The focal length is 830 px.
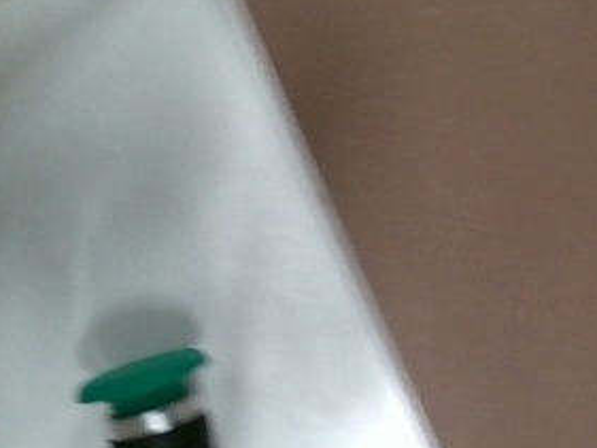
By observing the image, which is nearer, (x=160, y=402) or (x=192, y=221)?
(x=160, y=402)

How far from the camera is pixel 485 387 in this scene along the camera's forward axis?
1.106 feet

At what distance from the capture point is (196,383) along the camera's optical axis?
0.25 metres

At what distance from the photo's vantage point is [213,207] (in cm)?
27.6

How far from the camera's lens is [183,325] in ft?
0.90

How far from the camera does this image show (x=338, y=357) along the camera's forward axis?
0.28m

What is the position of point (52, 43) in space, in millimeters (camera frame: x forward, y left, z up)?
(267, 76, 55)

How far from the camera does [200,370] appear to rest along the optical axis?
0.27 meters

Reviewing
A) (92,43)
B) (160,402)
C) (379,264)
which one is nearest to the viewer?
(160,402)

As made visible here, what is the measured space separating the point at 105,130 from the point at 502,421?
0.646 feet

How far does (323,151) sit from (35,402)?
0.475 feet

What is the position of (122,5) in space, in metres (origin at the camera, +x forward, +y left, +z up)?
(0.269, 0.055, 0.068)

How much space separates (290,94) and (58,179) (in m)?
0.10

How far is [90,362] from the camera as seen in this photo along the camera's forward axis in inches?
10.68

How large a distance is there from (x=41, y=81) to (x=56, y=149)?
0.02 meters

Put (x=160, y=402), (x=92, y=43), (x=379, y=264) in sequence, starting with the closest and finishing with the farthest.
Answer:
(x=160, y=402)
(x=92, y=43)
(x=379, y=264)

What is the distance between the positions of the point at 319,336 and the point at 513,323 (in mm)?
105

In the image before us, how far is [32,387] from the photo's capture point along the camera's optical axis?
0.27 meters

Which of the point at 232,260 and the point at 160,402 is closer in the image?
the point at 160,402

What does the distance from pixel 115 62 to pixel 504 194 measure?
6.45 inches

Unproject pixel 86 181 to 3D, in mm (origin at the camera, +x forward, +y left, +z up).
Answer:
(273, 68, 13)

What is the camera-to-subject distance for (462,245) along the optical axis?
339 millimetres
